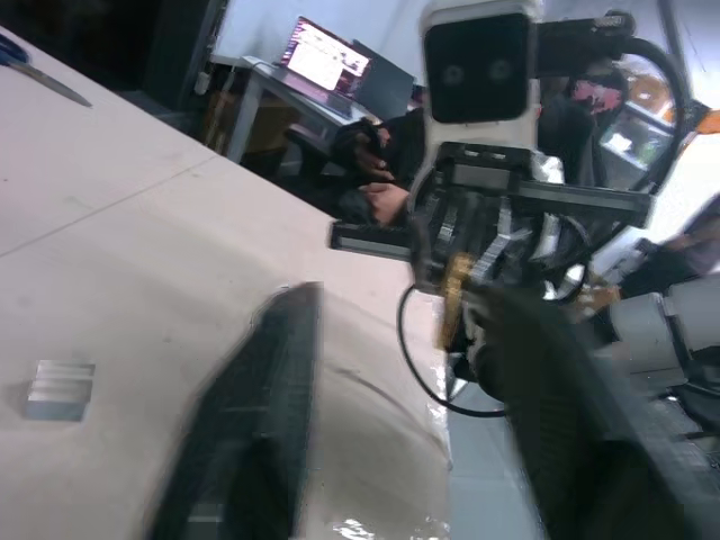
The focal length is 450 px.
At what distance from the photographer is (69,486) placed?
0.690 ft

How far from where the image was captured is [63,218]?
0.358 meters

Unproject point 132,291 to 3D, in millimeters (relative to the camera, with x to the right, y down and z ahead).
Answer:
(-171, 16, 331)

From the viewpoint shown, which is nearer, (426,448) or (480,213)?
(480,213)

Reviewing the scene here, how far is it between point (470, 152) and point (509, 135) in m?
0.028

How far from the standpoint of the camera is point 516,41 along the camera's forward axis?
15.7 cm

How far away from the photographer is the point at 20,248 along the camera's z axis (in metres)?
0.312

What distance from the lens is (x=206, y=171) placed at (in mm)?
569

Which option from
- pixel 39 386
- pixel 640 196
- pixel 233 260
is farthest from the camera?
pixel 233 260

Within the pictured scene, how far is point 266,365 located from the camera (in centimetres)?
6.8

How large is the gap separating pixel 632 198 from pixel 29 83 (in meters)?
0.678

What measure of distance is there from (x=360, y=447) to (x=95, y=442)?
173 millimetres

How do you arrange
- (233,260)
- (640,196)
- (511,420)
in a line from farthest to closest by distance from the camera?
1. (233,260)
2. (640,196)
3. (511,420)

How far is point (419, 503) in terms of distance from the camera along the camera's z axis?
0.310 m

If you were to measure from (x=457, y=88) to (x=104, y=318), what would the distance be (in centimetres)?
26.5

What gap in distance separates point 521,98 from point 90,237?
13.32 inches

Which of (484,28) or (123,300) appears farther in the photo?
(123,300)

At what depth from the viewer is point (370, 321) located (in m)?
0.460

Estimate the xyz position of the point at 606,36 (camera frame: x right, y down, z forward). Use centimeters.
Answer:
(8.8, -8.3, 15.5)

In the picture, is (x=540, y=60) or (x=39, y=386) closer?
(x=540, y=60)

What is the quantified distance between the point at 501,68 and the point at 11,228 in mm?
350

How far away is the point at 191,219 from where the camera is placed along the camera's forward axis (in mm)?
448

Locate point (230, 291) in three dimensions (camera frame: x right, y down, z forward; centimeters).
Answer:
(-11.3, 1.9, 38.8)
